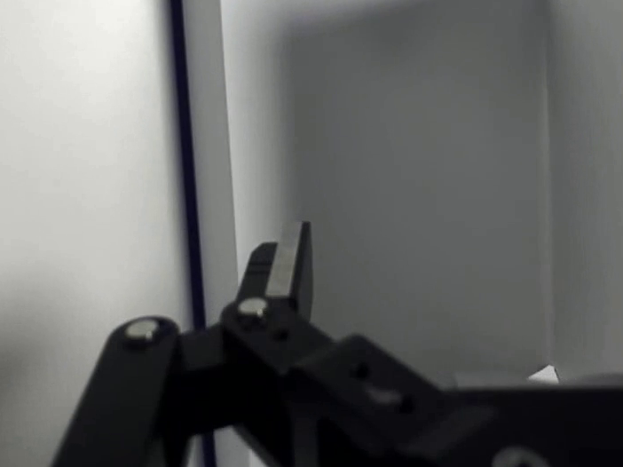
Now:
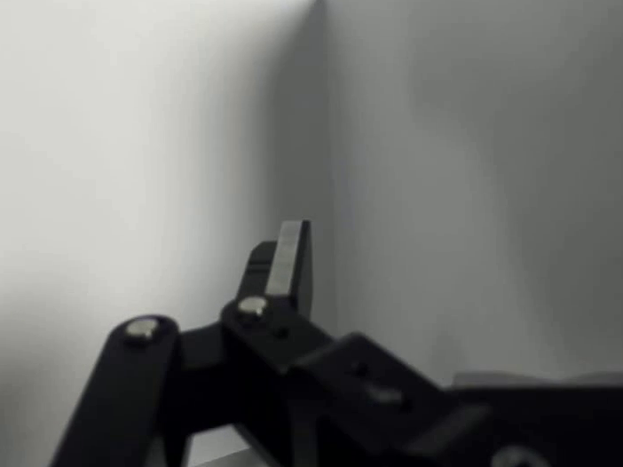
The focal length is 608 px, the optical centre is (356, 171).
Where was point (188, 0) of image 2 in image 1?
out of view
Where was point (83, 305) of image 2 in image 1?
[371, 274]
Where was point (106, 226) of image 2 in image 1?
[384, 201]
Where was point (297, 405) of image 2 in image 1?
on the gripper
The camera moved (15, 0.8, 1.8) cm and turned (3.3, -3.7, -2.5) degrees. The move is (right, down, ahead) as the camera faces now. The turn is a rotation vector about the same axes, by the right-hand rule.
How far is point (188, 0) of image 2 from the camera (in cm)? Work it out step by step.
Match in image 1: out of view, so can't triangulate
Depth by eye ≈ 31.0 cm
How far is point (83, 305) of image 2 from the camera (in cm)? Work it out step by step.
Match in image 1: (371, 274)
Lens distortion: small
Without the rotation = (371, 274) rotated by (-3.3, 3.7, 2.5) degrees = (405, 312)
Parallax in x = 405 − 83 = 322 px
Pixels from centre = 405 − 356 = 49 px
Depth = (focal length × move right − pixels from centre × move ahead) ÷ parallax = (608 × 15 − 49 × 1.8) ÷ 322 = (9120 − 88.2) ÷ 322 = 9031.8 ÷ 322 = 28.0 cm
